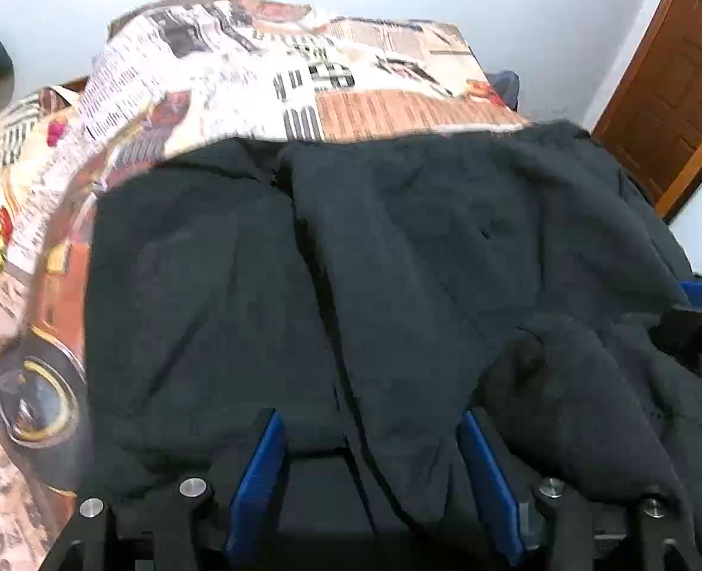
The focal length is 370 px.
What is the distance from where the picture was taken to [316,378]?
157 millimetres

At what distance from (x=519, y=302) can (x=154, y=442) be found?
0.193m

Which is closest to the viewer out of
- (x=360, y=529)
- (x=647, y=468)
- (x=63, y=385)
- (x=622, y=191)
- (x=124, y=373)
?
(x=647, y=468)

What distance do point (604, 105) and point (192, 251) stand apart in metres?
2.405

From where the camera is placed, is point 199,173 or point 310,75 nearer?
point 199,173

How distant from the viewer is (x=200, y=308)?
18.5 cm

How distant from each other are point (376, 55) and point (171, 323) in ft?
1.977

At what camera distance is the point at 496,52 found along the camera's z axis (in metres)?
1.397

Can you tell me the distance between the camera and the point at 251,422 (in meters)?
0.142

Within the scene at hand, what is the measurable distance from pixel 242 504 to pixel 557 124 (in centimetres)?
37.2

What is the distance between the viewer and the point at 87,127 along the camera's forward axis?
0.358 metres

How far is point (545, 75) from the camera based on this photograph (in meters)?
1.525

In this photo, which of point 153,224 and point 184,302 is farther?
point 153,224

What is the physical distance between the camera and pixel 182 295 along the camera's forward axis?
19.3 cm

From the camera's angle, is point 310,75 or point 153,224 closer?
point 153,224

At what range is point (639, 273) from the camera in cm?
15.3

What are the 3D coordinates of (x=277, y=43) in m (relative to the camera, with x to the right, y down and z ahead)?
(-0.130, -0.414, 0.519)

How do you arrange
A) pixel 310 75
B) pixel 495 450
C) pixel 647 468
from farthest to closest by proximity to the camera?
pixel 310 75, pixel 495 450, pixel 647 468

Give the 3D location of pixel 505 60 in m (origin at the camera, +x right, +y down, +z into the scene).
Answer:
(0.723, -1.126, 1.437)

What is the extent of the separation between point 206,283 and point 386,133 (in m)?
0.205

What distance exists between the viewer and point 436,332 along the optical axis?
0.544ft

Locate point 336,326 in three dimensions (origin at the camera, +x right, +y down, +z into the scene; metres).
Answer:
(-0.007, 0.018, 0.166)
